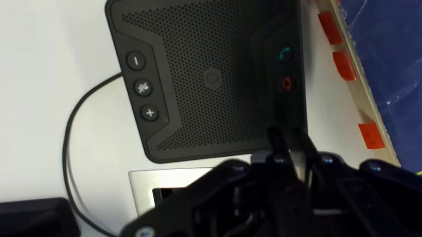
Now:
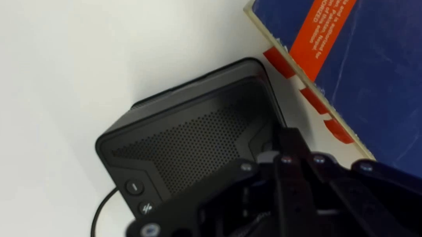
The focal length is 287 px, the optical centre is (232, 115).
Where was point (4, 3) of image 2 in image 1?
out of view
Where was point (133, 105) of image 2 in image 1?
out of view
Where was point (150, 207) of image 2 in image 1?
[146, 86]
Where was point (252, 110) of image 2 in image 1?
[277, 5]
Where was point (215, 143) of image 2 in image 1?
[230, 32]
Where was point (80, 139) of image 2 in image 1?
[79, 19]
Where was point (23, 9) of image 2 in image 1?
out of view
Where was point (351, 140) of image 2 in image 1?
[353, 77]
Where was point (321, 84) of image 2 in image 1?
[345, 5]
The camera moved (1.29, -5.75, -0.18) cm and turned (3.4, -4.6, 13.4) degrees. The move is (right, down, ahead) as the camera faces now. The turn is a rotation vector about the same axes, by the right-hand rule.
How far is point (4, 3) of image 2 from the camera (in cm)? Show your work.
Same point in image 1: out of view, so can't triangulate
Depth ~ 22.1 cm
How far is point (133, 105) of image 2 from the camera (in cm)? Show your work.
Same point in image 1: out of view, so can't triangulate
Depth ~ 24.3 cm
